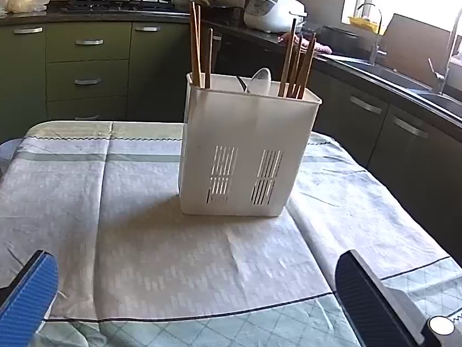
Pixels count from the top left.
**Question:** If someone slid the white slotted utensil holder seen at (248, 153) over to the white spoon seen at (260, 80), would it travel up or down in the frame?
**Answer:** Up.

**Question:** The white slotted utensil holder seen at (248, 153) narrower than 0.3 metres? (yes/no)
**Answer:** Yes.

